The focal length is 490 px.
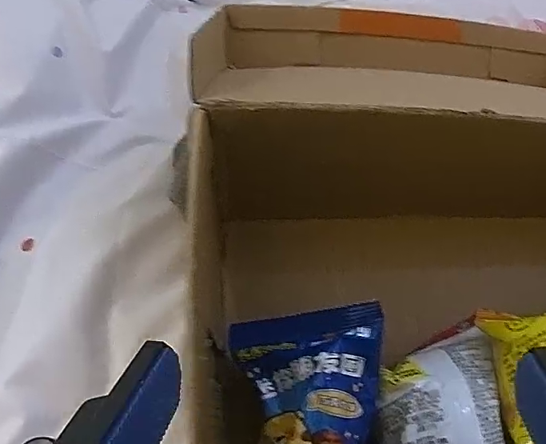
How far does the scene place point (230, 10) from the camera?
1.126 feet

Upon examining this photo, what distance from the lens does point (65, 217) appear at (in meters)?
0.322

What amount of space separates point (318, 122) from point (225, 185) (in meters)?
0.065

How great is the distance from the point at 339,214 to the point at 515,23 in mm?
370

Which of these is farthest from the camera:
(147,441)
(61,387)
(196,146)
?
(61,387)

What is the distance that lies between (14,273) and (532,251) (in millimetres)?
337

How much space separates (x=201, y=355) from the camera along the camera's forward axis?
16.4 centimetres

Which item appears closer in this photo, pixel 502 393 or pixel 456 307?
pixel 502 393

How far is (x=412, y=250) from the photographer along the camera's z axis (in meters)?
0.279

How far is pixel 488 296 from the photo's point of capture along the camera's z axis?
26.7 centimetres

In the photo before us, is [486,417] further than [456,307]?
No

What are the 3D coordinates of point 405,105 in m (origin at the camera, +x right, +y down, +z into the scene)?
(0.055, -0.049, 0.198)

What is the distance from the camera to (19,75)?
0.342 metres

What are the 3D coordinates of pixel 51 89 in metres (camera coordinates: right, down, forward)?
(-0.181, -0.104, 0.359)

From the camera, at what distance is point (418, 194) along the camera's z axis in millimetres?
261

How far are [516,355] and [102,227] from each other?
260 millimetres

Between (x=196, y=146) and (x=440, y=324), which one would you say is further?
(x=440, y=324)

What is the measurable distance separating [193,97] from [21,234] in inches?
7.53

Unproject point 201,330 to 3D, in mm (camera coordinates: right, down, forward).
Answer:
(-26, 38, 170)

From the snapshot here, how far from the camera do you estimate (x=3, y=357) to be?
0.864 ft

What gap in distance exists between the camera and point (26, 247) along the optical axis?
0.304 m

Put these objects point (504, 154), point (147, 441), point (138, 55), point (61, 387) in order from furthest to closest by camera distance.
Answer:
point (138, 55), point (61, 387), point (504, 154), point (147, 441)

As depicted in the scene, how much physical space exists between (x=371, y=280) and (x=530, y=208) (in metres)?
0.114
